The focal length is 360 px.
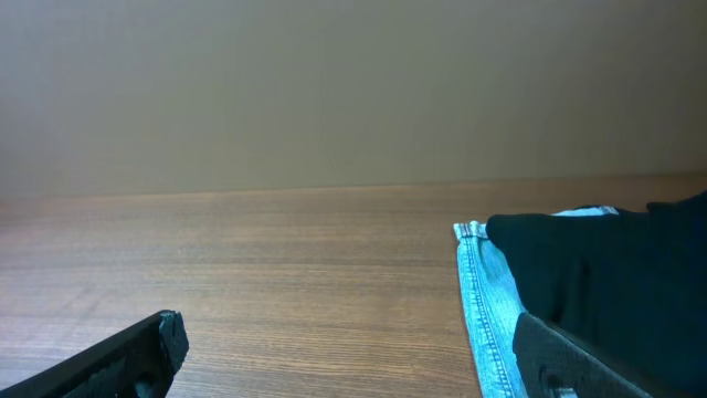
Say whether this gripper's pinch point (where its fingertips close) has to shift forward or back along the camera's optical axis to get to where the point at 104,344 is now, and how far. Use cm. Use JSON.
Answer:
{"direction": "back", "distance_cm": 2.5}

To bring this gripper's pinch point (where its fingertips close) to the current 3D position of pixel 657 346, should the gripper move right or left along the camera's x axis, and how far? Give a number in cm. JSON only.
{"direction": "right", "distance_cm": 22.8}

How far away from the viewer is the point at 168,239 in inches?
21.29

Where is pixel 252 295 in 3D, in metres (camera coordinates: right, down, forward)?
(-0.110, 0.110, 0.403)

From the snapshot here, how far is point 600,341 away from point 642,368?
2.9cm

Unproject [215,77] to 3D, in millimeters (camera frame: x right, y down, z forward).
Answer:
(-219, -196, 583)

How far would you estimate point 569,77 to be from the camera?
516mm

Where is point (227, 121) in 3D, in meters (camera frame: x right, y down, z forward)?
(-0.212, -0.132, 0.616)

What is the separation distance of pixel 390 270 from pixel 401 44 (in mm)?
327

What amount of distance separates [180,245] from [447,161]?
438 millimetres

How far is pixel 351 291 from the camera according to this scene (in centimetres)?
39.4

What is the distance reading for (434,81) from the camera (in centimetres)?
54.2

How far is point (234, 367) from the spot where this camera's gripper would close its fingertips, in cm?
27.0

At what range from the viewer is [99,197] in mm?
730

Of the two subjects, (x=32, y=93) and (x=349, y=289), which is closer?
(x=349, y=289)

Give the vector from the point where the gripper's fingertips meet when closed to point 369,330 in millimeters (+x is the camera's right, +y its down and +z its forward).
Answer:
(18, 91, 245)

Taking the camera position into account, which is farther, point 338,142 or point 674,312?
point 338,142

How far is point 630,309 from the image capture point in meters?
0.298

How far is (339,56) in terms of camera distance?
0.543m

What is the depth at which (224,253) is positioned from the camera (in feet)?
1.603

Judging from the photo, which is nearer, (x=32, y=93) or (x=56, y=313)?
(x=56, y=313)

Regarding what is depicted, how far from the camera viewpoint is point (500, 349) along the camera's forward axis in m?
0.298

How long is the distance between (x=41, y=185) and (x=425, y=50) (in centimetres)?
80.7

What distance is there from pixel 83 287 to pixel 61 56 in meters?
0.412

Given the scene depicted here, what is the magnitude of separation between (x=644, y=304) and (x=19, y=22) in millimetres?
917

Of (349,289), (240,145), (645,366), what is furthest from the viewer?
(240,145)

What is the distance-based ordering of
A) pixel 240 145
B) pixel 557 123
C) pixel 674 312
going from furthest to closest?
pixel 240 145 → pixel 557 123 → pixel 674 312
